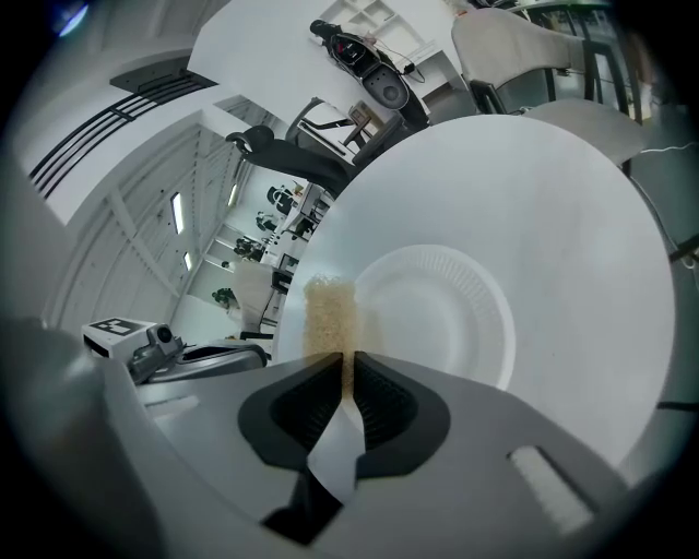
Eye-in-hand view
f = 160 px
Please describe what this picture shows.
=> A wide-angle view shows a gripper holding a tan, rough-textured object beside a white plate on a round white table, with chairs and a bright indoor space in the background.
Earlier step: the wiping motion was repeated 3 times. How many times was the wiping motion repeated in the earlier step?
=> 3 times
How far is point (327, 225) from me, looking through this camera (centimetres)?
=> Approximately 36.3cm.
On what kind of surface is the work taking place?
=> A round white table
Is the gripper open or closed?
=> Closed on an object
